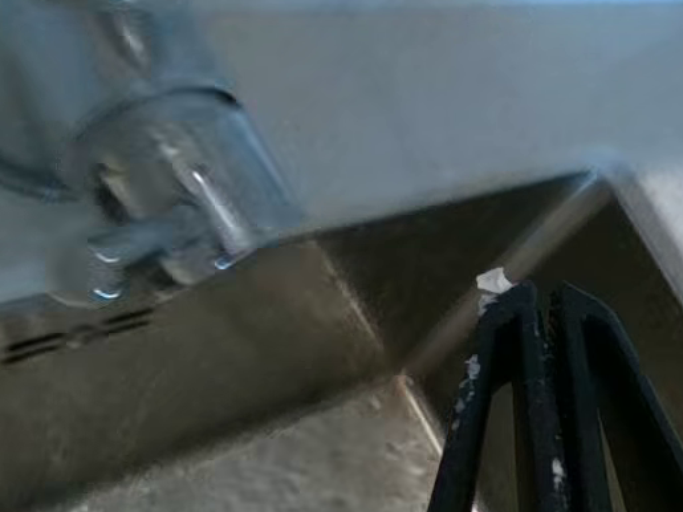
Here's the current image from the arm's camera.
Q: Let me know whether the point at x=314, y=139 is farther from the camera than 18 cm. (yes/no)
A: yes
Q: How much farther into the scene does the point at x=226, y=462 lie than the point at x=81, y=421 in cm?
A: I'd say 11.5 cm.
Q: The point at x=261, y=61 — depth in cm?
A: It's roughly 41.3 cm from the lens.
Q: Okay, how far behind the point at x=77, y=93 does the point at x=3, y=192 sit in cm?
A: Around 4.8 cm deeper.
